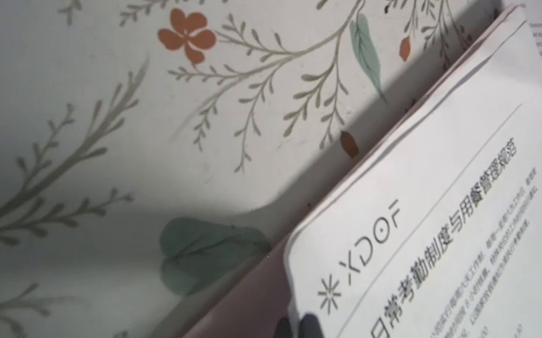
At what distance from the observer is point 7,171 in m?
0.083

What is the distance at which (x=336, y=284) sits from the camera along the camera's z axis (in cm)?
12.0

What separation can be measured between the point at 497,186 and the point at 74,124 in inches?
6.59

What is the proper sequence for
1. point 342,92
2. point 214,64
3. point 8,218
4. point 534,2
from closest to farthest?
point 8,218 → point 214,64 → point 342,92 → point 534,2

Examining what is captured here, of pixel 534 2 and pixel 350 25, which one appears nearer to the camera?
pixel 350 25

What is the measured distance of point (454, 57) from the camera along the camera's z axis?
0.170 metres

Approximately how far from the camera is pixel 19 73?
84 mm

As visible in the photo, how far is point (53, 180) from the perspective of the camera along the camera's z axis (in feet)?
0.289

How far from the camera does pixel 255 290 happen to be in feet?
0.366

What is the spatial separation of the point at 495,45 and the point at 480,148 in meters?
0.050

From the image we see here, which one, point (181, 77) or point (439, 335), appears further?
point (439, 335)

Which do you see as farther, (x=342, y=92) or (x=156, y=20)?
(x=342, y=92)

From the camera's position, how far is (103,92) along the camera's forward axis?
0.093 metres

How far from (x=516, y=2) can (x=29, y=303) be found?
0.252m

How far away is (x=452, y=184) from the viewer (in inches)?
6.00

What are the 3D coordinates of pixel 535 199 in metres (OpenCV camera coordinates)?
(0.133, 0.014, 0.189)

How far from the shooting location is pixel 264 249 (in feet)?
0.381

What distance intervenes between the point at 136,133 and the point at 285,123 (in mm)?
44

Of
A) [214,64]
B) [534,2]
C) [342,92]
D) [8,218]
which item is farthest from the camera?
[534,2]

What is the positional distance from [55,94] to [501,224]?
17.7 centimetres

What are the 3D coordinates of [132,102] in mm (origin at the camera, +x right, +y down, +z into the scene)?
(-34, -16, 96)

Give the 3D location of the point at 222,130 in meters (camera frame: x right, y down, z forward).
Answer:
(-0.013, -0.011, 0.109)

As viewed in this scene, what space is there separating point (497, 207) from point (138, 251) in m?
0.151
